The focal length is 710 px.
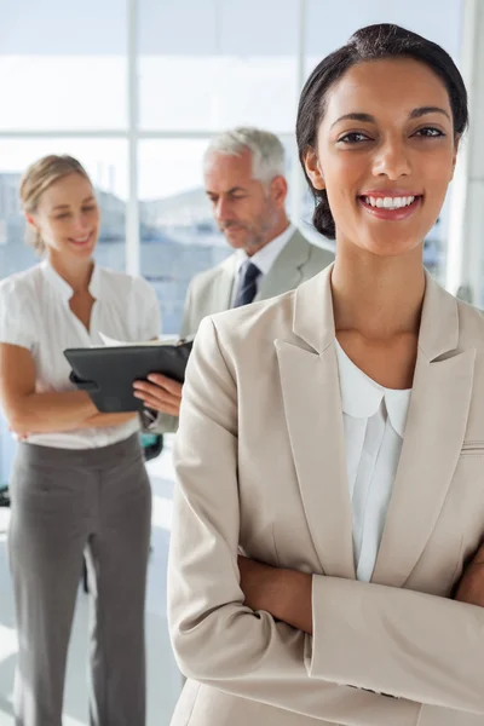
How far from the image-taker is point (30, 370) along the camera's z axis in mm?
2211

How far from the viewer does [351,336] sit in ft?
3.51

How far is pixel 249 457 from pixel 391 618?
0.28 metres

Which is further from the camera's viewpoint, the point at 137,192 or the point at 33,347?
the point at 137,192

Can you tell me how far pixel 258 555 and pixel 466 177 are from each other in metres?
6.64

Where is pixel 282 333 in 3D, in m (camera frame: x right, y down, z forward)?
(0.06, -0.04, 1.07)

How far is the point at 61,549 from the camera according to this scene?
215cm

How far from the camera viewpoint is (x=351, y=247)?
1033 mm

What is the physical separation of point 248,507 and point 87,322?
4.88 feet

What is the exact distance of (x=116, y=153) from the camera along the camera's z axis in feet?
24.2

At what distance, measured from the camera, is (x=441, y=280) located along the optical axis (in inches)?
300

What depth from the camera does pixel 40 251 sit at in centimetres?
245

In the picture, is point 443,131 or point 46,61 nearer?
point 443,131

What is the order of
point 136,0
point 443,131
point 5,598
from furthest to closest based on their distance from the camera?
point 136,0 > point 5,598 > point 443,131

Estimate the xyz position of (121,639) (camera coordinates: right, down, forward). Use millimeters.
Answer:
(-392, 901, 2324)

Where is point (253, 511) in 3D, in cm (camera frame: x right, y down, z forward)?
(2, 21, 103)

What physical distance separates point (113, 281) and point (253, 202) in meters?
0.59

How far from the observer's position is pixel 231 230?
226 cm

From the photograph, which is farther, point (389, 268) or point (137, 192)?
point (137, 192)

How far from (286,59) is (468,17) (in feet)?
5.81

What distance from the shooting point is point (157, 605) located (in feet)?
11.7

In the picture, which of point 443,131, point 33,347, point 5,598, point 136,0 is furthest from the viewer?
point 136,0

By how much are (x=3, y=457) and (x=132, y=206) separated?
287 cm
